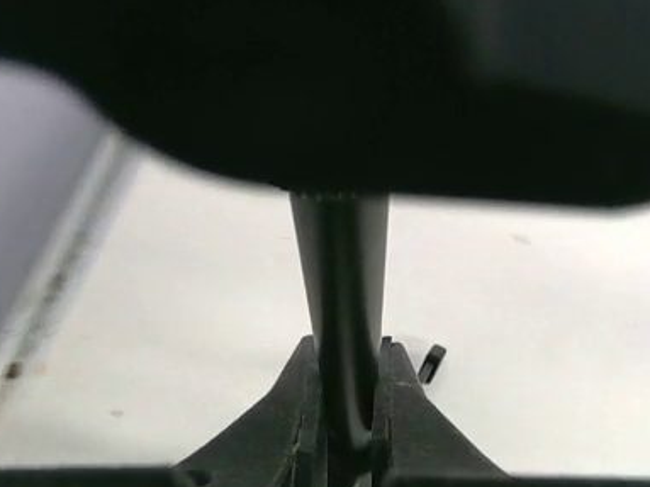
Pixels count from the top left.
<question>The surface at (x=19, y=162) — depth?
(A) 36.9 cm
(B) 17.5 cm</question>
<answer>A</answer>
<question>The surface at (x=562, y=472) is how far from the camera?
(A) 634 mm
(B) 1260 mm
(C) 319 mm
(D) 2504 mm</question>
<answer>C</answer>
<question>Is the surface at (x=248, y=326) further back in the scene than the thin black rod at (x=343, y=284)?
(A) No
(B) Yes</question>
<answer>B</answer>
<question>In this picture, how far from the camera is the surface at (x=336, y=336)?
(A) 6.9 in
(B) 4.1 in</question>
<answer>B</answer>
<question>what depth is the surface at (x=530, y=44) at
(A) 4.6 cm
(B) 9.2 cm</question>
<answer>A</answer>
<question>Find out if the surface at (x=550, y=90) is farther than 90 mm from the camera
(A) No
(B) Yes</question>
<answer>A</answer>
